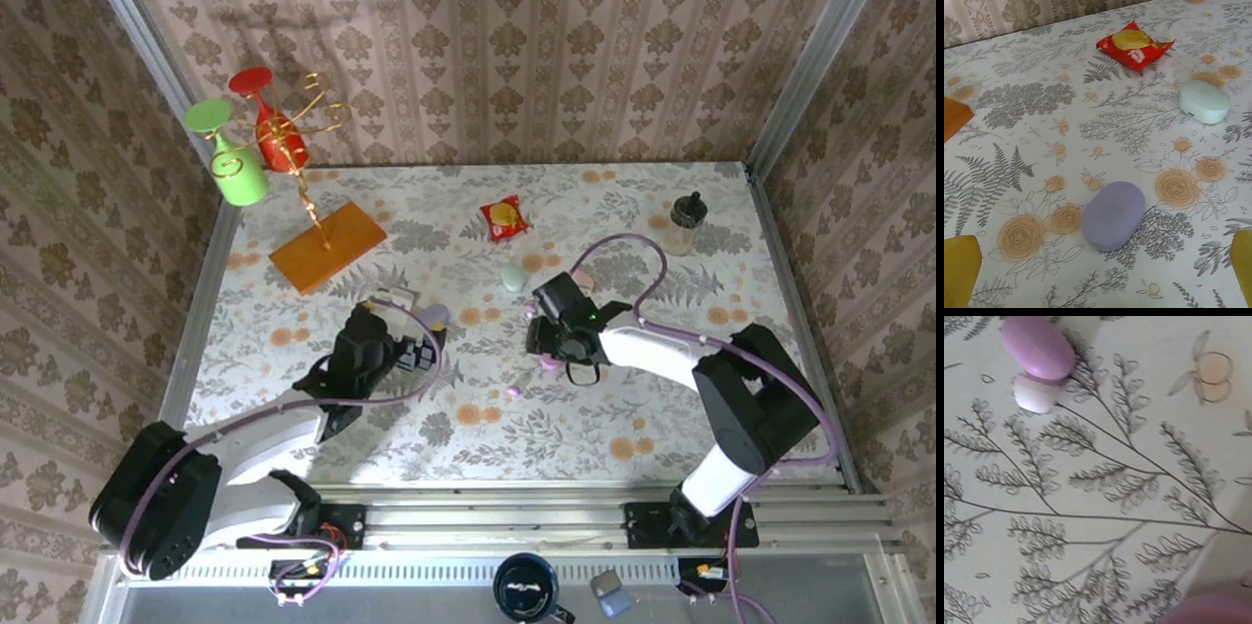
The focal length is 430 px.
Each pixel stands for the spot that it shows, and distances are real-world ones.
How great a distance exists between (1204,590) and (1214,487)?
0.028m

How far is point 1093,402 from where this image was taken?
126mm

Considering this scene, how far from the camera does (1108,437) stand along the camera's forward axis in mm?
124

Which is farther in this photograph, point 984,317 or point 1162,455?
point 984,317

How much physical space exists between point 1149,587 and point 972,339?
0.304 feet

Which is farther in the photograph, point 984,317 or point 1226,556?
point 984,317

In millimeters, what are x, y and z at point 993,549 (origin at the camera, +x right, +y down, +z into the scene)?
(-32, 25, 136)

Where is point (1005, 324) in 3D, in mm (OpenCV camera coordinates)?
(-24, -39, 123)

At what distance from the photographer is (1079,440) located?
127mm

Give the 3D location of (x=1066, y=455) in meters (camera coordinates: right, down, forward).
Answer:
(-0.008, -0.004, 0.128)

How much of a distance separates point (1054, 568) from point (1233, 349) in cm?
8.0

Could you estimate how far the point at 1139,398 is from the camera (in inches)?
4.75

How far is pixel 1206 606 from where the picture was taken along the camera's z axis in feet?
0.310

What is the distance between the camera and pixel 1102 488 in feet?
0.405

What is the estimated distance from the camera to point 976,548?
0.138 metres

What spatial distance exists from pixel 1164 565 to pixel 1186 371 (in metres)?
0.054

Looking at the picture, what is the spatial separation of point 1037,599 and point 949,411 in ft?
0.212

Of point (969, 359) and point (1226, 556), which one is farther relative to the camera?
point (969, 359)

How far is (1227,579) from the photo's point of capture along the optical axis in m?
0.109

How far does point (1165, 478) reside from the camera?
0.383 feet

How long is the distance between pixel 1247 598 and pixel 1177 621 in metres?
0.024
